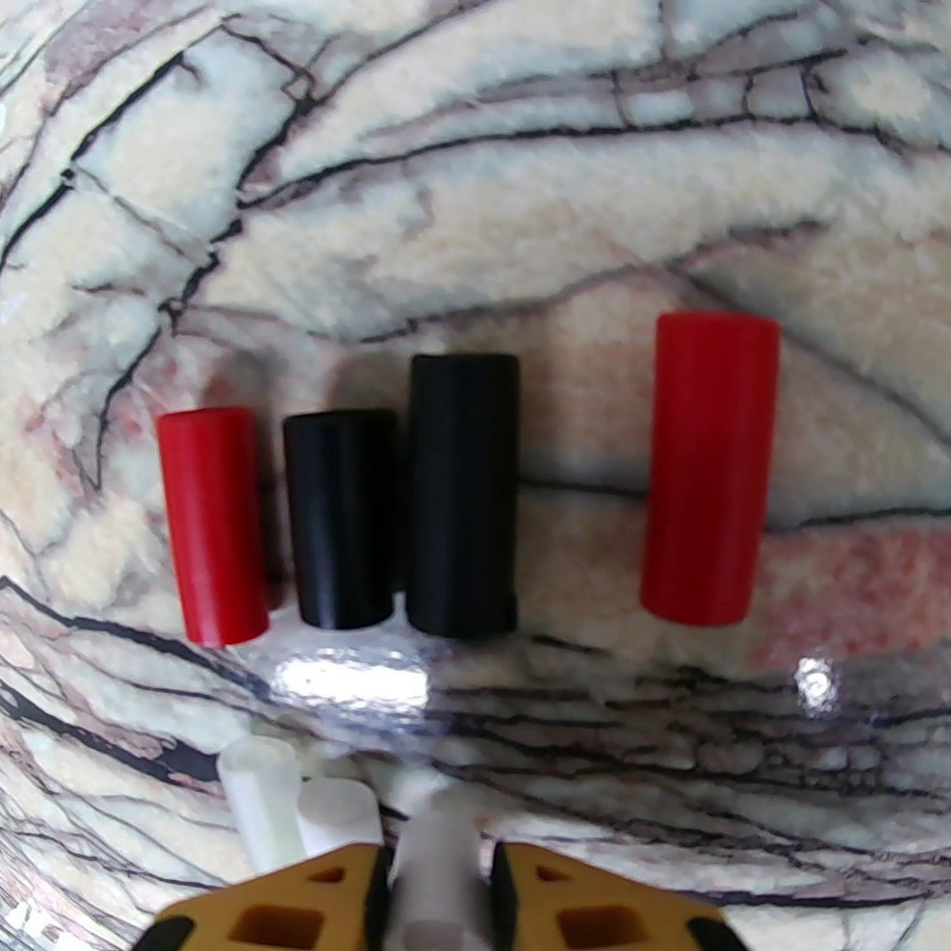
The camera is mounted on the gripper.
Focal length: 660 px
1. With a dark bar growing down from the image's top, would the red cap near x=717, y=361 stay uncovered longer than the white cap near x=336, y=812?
No.
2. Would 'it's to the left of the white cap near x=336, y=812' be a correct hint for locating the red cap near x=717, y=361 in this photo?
No.
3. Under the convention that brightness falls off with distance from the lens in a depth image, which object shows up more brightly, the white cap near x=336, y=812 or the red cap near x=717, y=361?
The red cap.
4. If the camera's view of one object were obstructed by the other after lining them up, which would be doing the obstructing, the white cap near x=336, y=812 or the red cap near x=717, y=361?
The red cap.
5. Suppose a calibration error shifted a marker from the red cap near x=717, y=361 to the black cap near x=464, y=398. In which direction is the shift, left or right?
Left.
